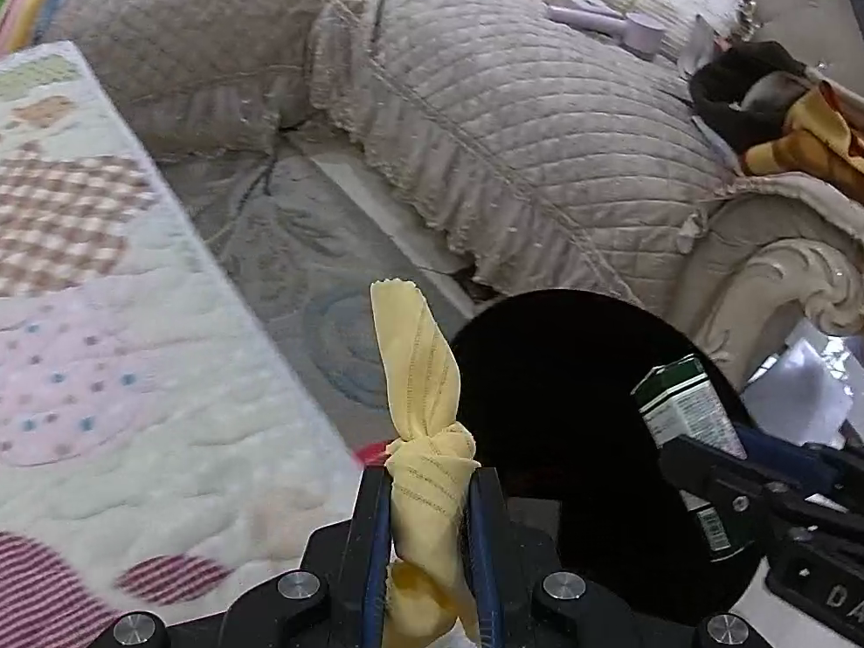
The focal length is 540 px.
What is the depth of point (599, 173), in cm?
63.4
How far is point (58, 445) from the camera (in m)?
0.171
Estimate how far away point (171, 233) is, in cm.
24.4
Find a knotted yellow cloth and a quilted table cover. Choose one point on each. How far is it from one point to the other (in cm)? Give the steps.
Knotted yellow cloth: at (426, 484), depth: about 11.0 cm
Quilted table cover: at (42, 327), depth: about 19.5 cm
Gap in the image plane: about 17.6 cm
Depth gap = 19.5 - 11.0 = 8.5 cm
Total distance = sqrt(gap in the image plane^2 + depth gap^2) = sqrt(17.6^2 + 8.5^2) = 19.5 cm
